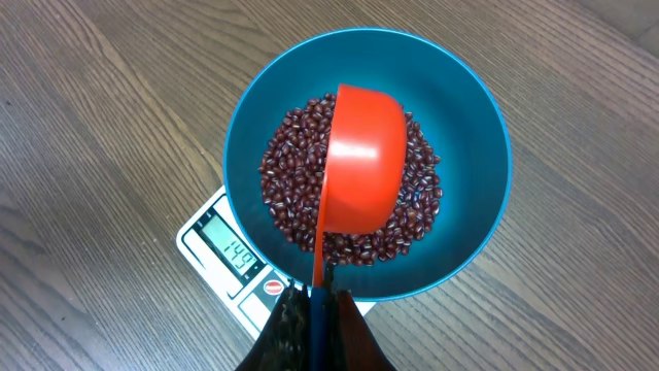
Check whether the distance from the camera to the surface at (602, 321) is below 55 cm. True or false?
True
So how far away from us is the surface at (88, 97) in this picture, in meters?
0.332
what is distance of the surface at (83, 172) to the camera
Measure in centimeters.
31.2
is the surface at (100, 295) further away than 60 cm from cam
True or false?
False
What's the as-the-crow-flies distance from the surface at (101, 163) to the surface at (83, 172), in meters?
0.018
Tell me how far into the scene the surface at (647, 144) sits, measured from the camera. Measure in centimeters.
29.3
